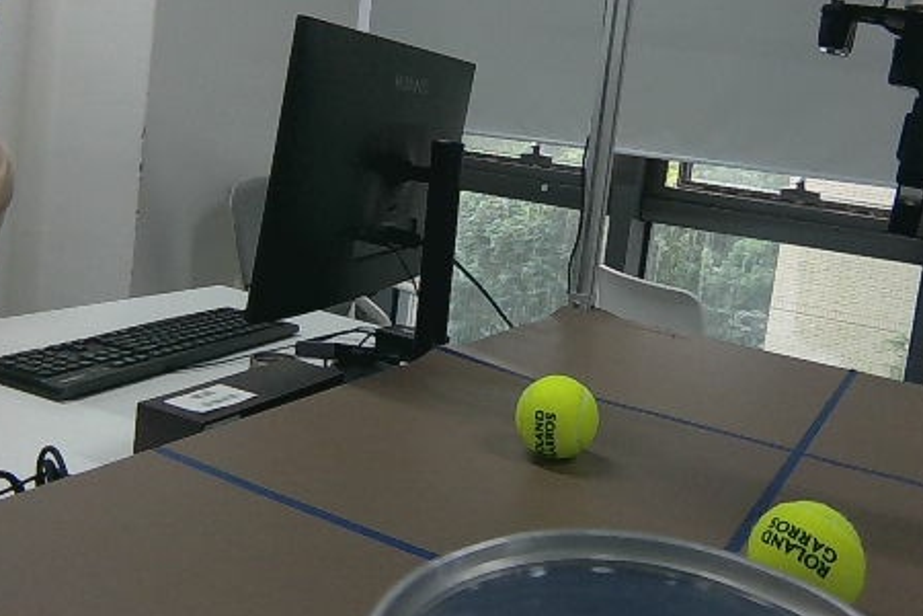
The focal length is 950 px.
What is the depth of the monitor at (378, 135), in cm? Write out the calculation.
Actual size: about 31.2 cm
Opposite edges: (350, 300), (394, 43)
Size in pixels = sqrt((394 - 350)^2 + (300 - 43)^2) = 261 px
Distance = focal length * actual size / size in pixels = 950 * 31.2 / 261 = 113.6 cm
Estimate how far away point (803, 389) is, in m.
1.11
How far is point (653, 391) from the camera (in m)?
1.02
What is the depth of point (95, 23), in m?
2.21
